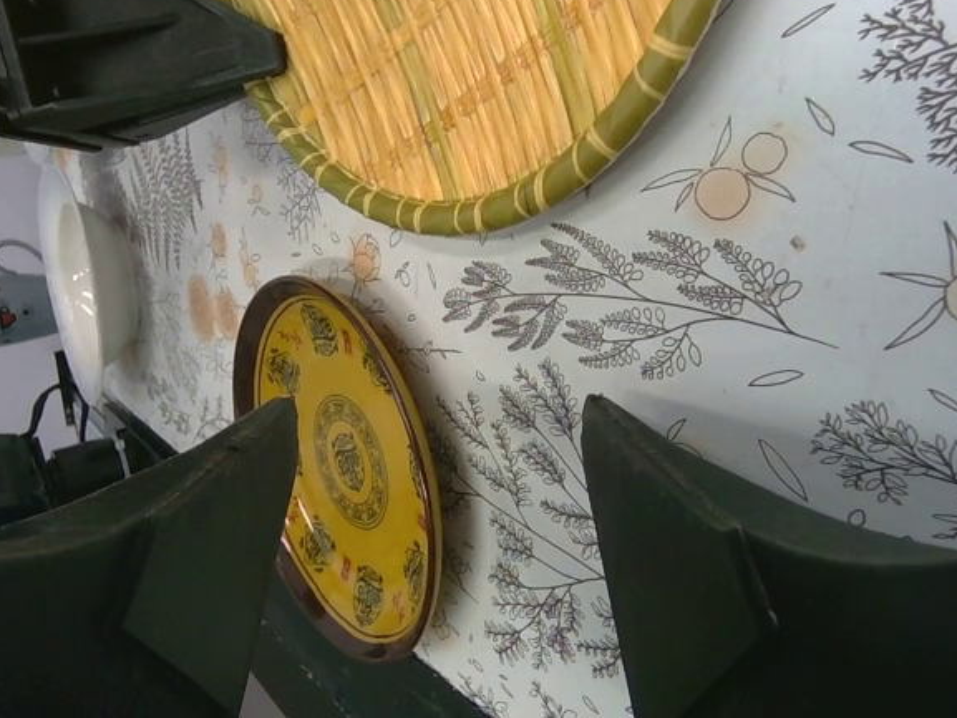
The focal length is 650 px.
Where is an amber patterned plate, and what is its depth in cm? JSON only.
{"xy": [362, 536], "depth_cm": 26.3}
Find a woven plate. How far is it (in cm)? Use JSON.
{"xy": [480, 63], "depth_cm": 15.9}
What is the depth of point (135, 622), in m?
0.073
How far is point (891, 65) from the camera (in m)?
0.106
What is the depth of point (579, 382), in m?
0.168
